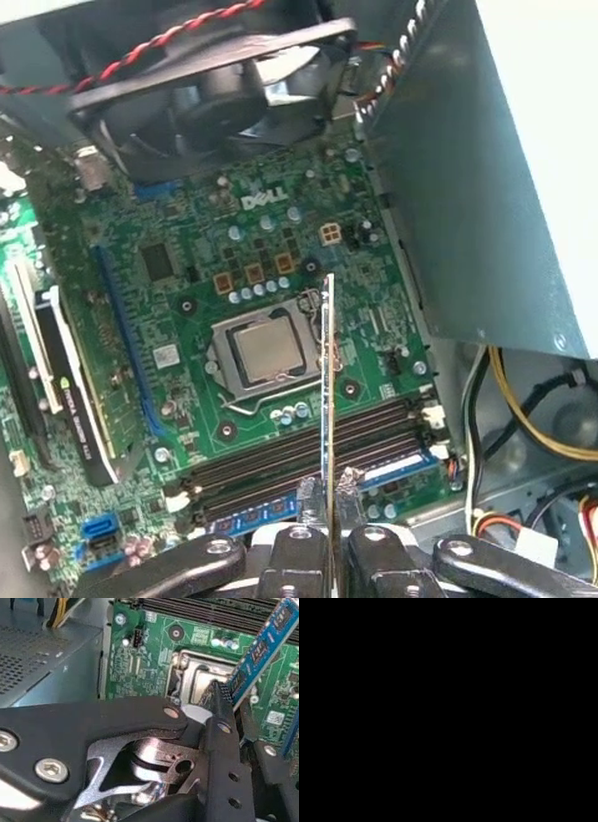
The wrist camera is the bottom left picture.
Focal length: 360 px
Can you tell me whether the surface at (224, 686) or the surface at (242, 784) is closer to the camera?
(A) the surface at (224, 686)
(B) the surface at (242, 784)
(B) the surface at (242, 784)

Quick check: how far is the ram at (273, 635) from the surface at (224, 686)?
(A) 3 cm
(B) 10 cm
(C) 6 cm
(A) 3 cm

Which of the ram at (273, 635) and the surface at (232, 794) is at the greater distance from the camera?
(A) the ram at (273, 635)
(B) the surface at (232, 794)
(A) the ram at (273, 635)

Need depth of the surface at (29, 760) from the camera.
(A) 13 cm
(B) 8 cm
(B) 8 cm

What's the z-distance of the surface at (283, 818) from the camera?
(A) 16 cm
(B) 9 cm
(B) 9 cm

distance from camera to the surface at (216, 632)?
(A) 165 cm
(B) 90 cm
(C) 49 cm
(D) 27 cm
(D) 27 cm

